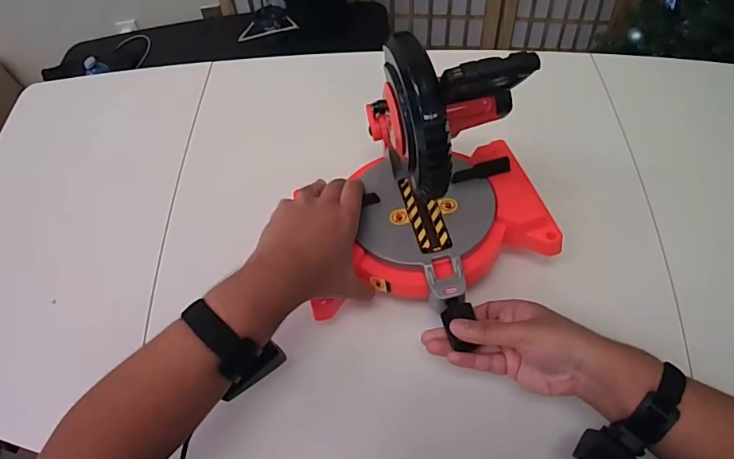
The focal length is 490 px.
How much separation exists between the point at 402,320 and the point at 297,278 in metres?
0.154

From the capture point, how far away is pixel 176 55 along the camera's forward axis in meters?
1.155

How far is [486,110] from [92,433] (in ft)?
1.295

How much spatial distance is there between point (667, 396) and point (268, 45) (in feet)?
3.731

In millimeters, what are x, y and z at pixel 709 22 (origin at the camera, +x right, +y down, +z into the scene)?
(749, -424, 794)

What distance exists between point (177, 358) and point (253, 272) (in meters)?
0.093

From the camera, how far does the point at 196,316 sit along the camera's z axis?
1.176 ft

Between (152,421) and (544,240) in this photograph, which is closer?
(152,421)

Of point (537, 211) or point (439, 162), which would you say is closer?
point (439, 162)

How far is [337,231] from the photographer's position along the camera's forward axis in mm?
426

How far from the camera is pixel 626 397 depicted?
0.335 m

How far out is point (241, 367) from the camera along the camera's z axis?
369 mm

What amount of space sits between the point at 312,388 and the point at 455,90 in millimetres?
308

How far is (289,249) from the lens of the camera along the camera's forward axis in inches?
15.48

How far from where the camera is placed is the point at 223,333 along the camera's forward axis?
35.2 cm

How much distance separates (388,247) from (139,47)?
3.735 feet

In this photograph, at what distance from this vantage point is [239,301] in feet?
1.185

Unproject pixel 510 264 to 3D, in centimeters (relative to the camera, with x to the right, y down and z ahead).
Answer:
(15.3, 3.9, 50.7)

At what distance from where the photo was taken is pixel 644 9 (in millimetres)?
1123

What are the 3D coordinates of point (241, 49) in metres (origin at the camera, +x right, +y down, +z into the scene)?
(-0.319, -0.448, 1.139)
